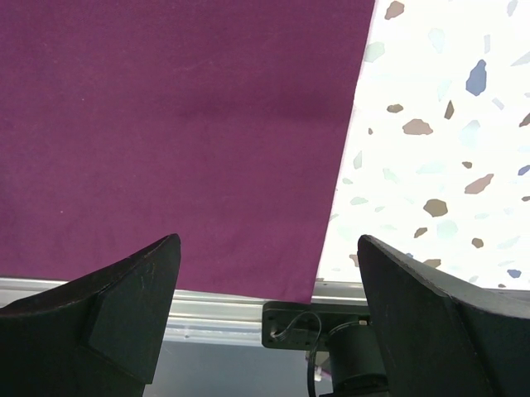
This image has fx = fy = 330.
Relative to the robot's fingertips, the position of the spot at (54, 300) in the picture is lower.
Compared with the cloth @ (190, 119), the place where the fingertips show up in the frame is lower.
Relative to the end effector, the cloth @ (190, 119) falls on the left.
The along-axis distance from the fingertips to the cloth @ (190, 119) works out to 10.5 cm.
